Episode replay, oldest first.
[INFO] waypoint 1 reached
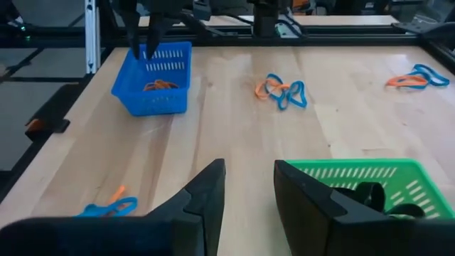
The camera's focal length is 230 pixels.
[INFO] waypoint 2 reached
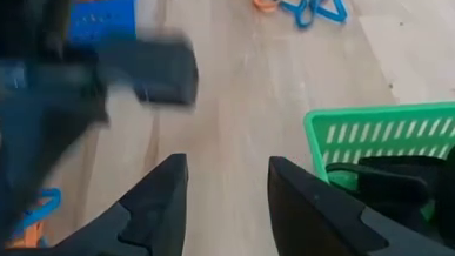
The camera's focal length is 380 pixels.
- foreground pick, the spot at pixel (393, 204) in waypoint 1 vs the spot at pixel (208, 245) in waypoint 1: the spot at pixel (208, 245) in waypoint 1
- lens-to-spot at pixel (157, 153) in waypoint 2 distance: 27.9 cm
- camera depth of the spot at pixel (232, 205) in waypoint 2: 25.6 cm
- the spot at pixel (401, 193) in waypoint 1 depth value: 25.1 cm
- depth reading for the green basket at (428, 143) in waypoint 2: 25.3 cm
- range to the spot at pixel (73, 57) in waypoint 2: 13.3 cm
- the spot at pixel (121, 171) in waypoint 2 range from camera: 26.9 cm
